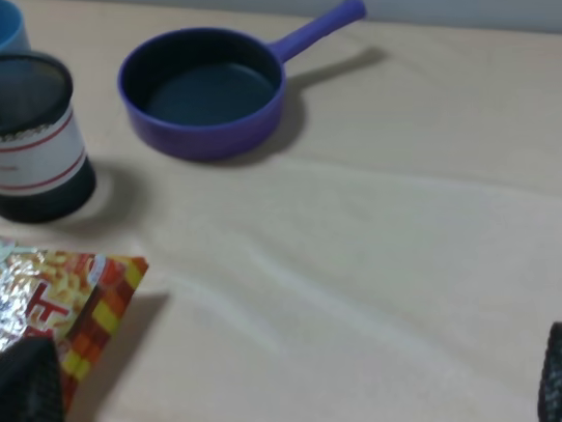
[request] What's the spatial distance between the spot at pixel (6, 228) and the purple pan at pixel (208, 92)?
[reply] 21.3 centimetres
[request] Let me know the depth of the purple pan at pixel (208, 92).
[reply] 58.3 centimetres
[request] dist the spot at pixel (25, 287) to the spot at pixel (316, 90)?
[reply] 32.6 centimetres
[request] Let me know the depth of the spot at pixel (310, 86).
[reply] 59.8 centimetres
